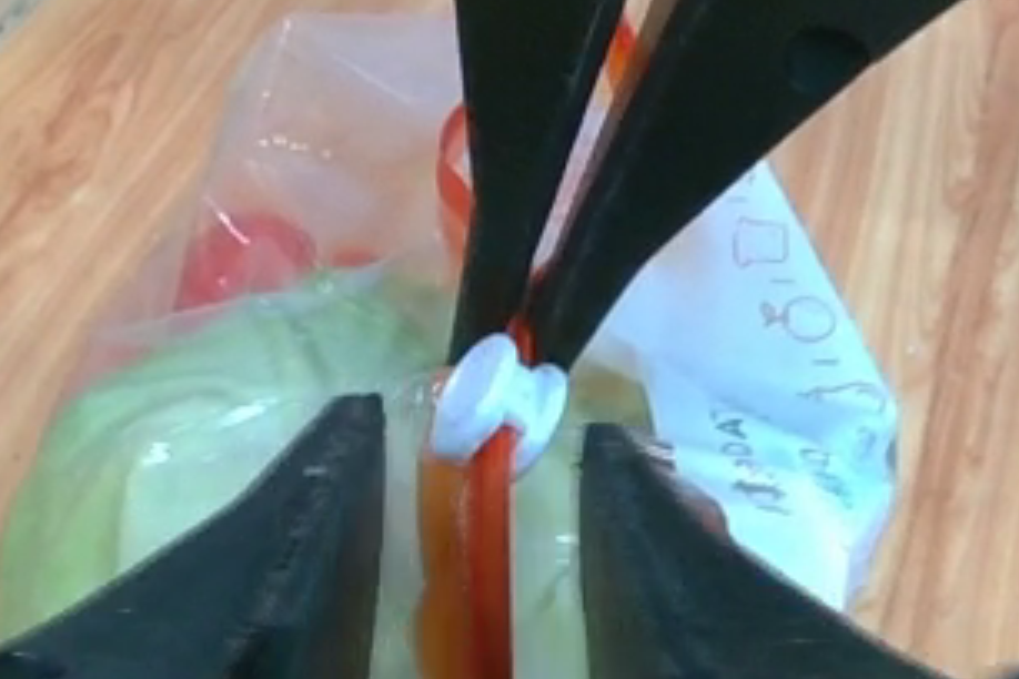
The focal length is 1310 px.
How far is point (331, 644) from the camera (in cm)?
10.0
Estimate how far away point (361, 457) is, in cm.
12.8
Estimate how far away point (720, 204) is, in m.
0.226
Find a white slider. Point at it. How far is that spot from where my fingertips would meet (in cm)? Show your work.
Where the fingertips would meet: pixel (476, 440), depth ≈ 14.9 cm
White slider: pixel (487, 397), depth ≈ 14.7 cm
Forward = object depth - fingertip depth = 14.7 - 14.9 = -0.2 cm
Right of the fingertips ≈ 0.1 cm
Down from the fingertips ≈ -0.5 cm
Distance = sqrt(forward^2 + right^2 + down^2) = sqrt((-0.2)^2 + 0.1^2 + (-0.5)^2) = 0.5 cm
